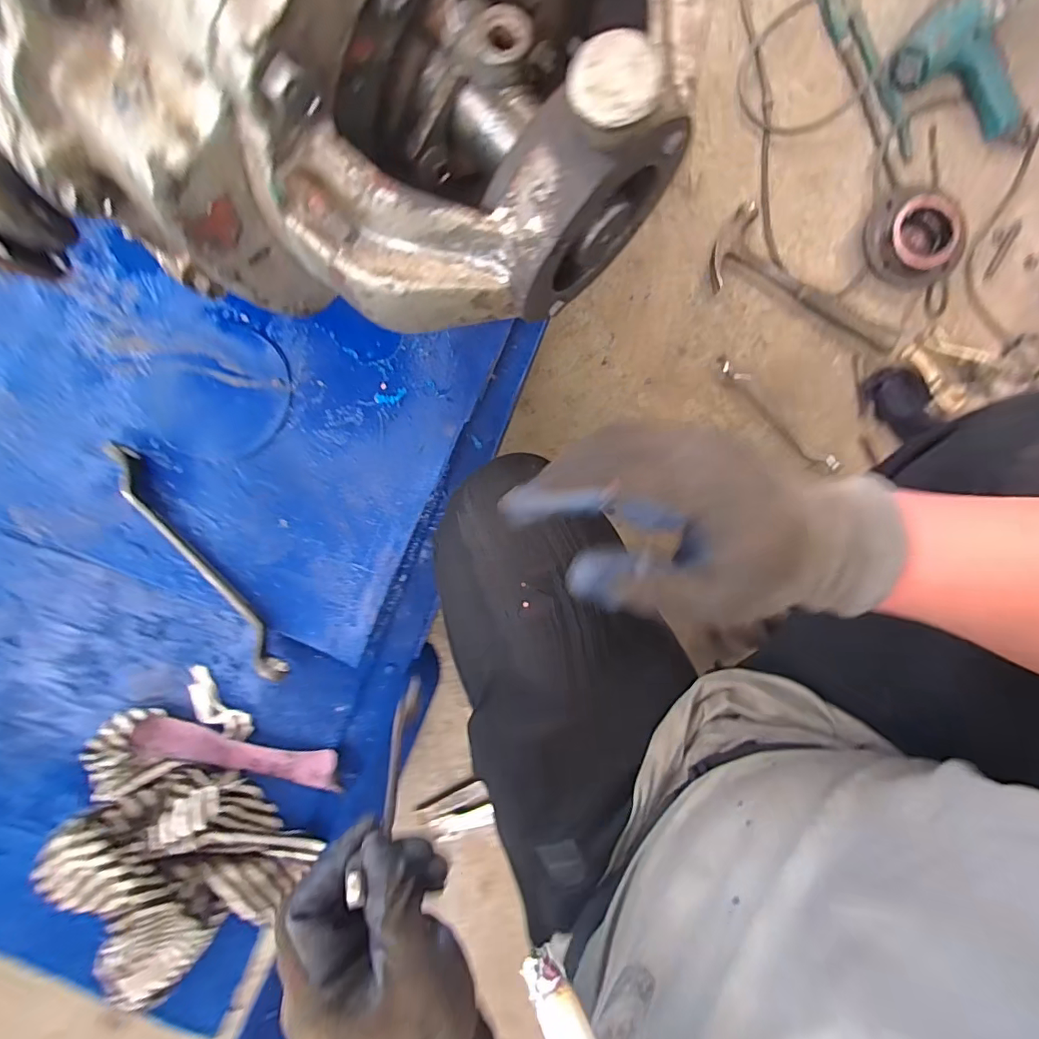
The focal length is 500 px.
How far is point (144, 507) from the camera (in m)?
0.565
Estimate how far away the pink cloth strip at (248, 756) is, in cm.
59.2
